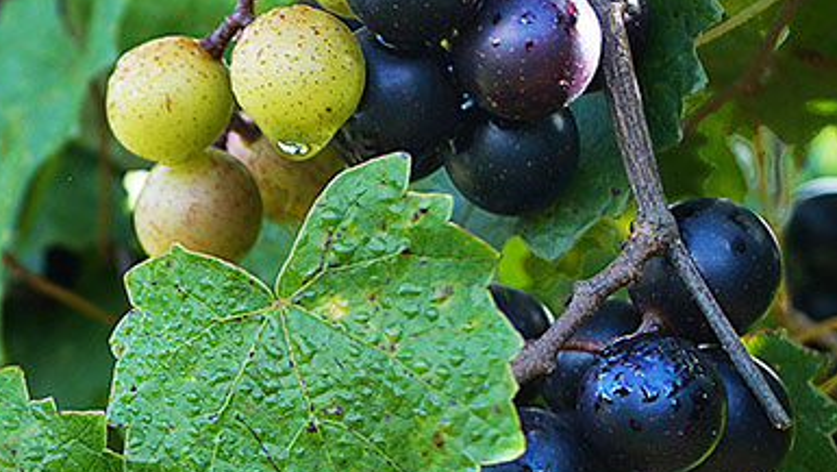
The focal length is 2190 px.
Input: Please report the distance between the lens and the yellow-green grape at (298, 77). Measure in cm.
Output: It's 36cm away.
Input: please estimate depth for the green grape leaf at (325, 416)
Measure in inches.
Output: I'd estimate 13in.
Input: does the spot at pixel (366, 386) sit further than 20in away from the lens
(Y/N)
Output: N
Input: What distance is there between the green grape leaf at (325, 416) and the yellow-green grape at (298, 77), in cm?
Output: They're about 6cm apart.
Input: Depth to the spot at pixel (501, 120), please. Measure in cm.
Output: 37cm from the camera.
